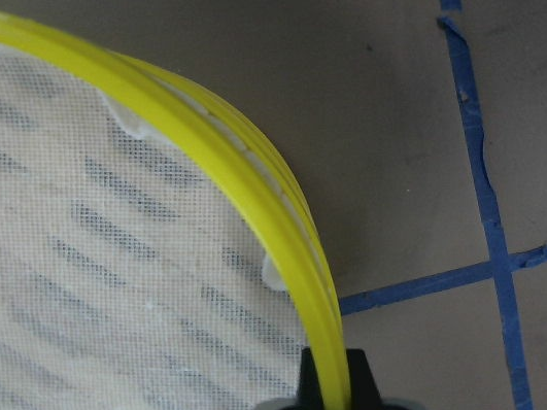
**what is distance between pixel (117,342) and pixel (125,258)
Answer in mm. No need to be exact.**
30 millimeters

**How far away from the viewer does pixel (165,67) sit? Answer in mm. No need to be exact.**
236 millimeters

**Depth to pixel (117,342), please. Answer in mm. No need to be exact.**
164 millimeters

**Pixel (428,264) from pixel (165,67), distance? Answer in mm. No need to be exact.**
168 millimeters

**I wonder if pixel (428,264) is further away from the camera than pixel (125,258).**
yes

**If I drew a straight line from pixel (84,334) to pixel (339,397), how long would it be? Answer in mm. No need to be exact.**
91 millimeters

**Range to pixel (339,397)? Answer in mm. No need to be exact.**
125 millimeters

